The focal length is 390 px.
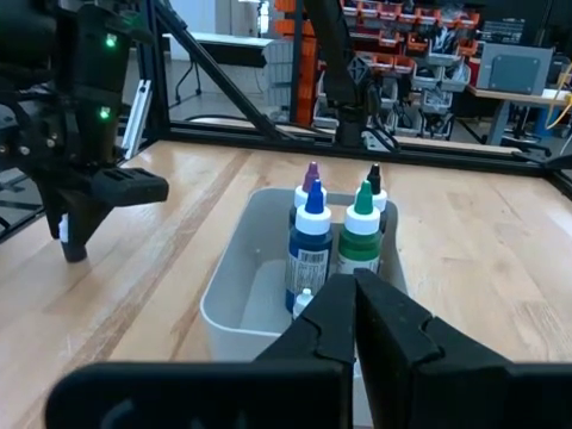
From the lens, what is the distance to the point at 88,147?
0.33 meters

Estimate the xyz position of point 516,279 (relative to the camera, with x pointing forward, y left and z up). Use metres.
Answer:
(0.391, -0.245, -0.069)

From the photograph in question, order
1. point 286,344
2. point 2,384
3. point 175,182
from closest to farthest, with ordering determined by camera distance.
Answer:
point 286,344, point 2,384, point 175,182

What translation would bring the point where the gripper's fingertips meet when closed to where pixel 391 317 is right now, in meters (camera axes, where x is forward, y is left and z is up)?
(-0.035, -0.001, -0.001)

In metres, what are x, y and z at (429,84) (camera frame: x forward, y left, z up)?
(2.032, -0.777, 0.706)

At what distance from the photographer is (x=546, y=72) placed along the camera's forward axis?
1.92 m

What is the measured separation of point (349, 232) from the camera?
1.021 ft

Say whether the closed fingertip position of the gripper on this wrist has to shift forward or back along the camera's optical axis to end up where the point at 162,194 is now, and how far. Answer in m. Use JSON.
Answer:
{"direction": "forward", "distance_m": 0.237}

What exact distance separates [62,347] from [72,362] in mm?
19

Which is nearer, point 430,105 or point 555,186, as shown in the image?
point 555,186

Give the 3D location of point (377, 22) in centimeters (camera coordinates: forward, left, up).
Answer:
(205.6, -49.5, 104.3)

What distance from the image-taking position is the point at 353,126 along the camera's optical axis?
2.270 feet

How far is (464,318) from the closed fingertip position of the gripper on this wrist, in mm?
281

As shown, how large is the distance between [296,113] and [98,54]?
2.38m

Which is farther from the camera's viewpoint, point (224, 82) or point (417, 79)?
point (417, 79)

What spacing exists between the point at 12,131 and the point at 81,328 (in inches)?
6.17

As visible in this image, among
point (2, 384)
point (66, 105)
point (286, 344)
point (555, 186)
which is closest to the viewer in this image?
point (286, 344)

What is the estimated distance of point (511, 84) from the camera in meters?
1.97

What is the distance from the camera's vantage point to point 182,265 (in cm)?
39.9

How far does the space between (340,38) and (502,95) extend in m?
1.78

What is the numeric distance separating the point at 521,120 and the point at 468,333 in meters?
3.57

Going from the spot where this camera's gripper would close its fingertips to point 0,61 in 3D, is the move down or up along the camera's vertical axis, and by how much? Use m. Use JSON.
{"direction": "up", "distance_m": 0.125}

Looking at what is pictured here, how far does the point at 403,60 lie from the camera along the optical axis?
2.08 m

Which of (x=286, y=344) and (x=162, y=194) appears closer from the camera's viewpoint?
(x=286, y=344)

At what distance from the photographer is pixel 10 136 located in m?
0.29

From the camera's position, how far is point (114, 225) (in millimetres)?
464

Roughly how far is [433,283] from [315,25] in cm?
40.5
